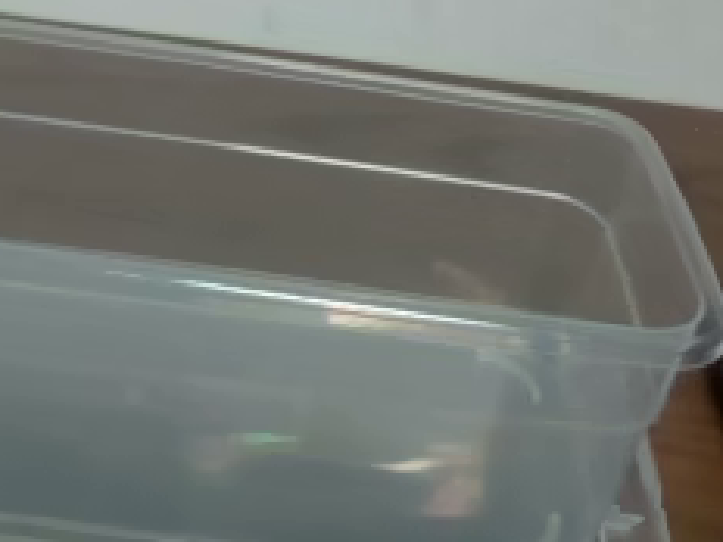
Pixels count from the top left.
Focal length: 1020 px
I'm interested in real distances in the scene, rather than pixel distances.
The vector from the spot at pixel x=247, y=119 to the spot at pixel x=684, y=151 has a length of 28.5 cm.
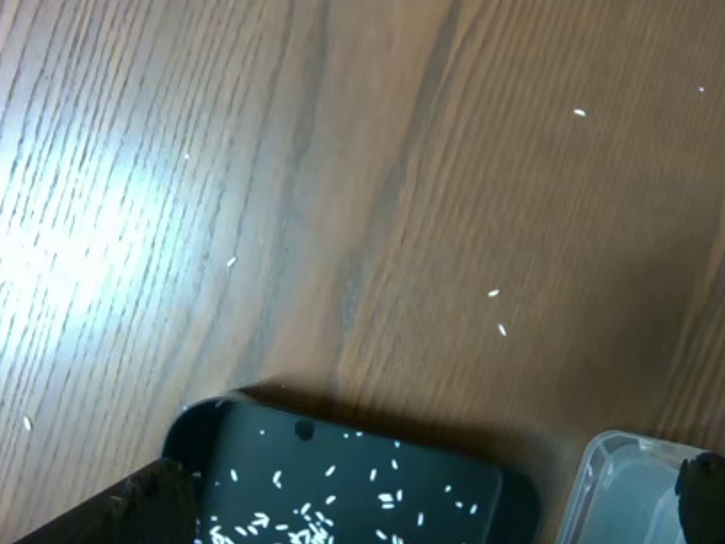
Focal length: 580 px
The vector from the spot at pixel x=86, y=164 to the spot at pixel x=48, y=233 has a length of 4.0 cm.
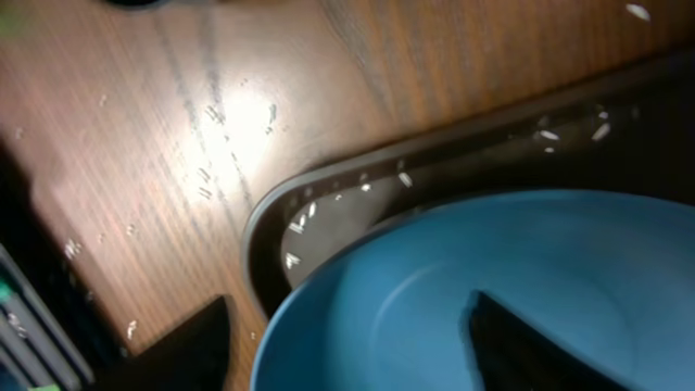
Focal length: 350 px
The vector from the spot at pixel x=418, y=260 to the spot at pixel x=593, y=328 has a length of 7.3 cm.
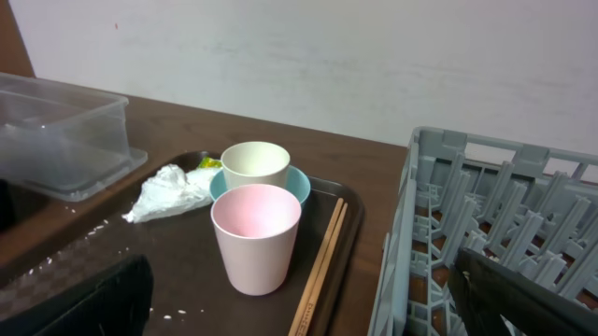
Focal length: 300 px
The vector from the spot at pixel x=328, y=234 to the spot at pixel x=333, y=301 has a length of 8.8 cm.
